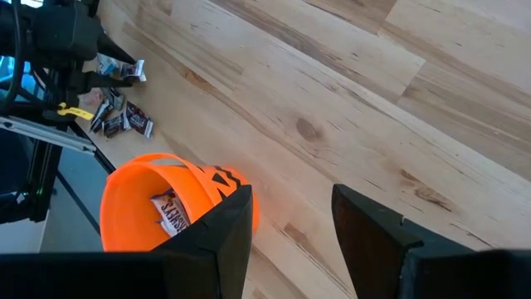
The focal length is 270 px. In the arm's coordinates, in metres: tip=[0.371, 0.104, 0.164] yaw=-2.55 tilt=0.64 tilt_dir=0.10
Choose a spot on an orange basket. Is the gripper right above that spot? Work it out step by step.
Orange basket: pixel (133, 232)
Spot straight below the gripper: (381, 158)
Offset right in the image ≈ -0.244 m
Offset up in the image ≈ -0.092 m
Image right, in the arm's axes = (cos(yaw), sin(yaw)) = (cos(-2.55), sin(-2.55)) = (-0.830, -0.558)
Image up, in the arm's axes = (-sin(yaw), cos(yaw)) = (0.558, -0.830)
Move = offset right × image right + offset up × image up = -0.244 × (-0.830, -0.558) + (-0.092) × (0.558, -0.830) = (0.151, 0.213) m
Goal = tip + move = (0.371, 0.104) + (0.151, 0.213) = (0.522, 0.317) m
Length of the move = √(0.151² + 0.213²) = 0.261 m
Lined up (within 0.02 m)? 0.261 ≥ 0.02, so no
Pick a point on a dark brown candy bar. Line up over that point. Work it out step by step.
Dark brown candy bar: pixel (141, 123)
Spot straight below the gripper: (381, 158)
Offset right in the image ≈ -0.344 m
Offset up in the image ≈ 0.036 m
Image right, in the arm's axes = (cos(yaw), sin(yaw)) = (cos(-2.55), sin(-2.55)) = (-0.830, -0.558)
Image up, in the arm's axes = (-sin(yaw), cos(yaw)) = (0.558, -0.830)
Move = offset right × image right + offset up × image up = -0.344 × (-0.830, -0.558) + 0.036 × (0.558, -0.830) = (0.306, 0.162) m
Goal = tip + move = (0.371, 0.104) + (0.306, 0.162) = (0.677, 0.266) m
Length of the move = √(0.306² + 0.162²) = 0.346 m
Lined up before the move (within 0.02 m)? 0.346 ≥ 0.02, so no
